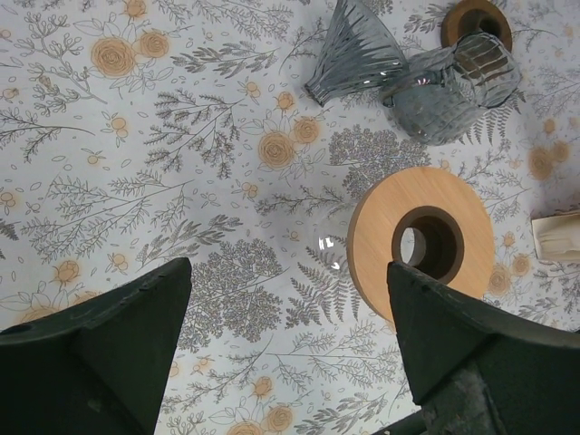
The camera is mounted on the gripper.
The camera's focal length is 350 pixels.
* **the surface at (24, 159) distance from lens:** 31.8 cm
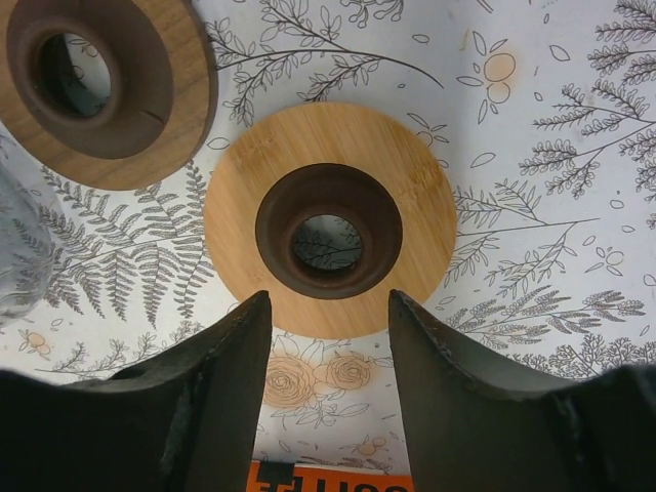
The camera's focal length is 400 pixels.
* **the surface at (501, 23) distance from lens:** 16.1 cm
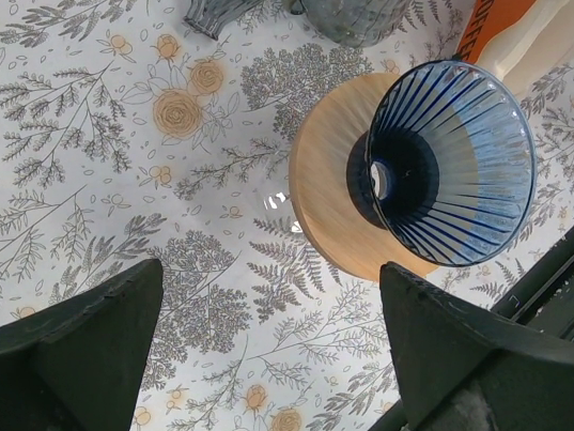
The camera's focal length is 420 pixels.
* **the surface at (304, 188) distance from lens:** 22.0 cm
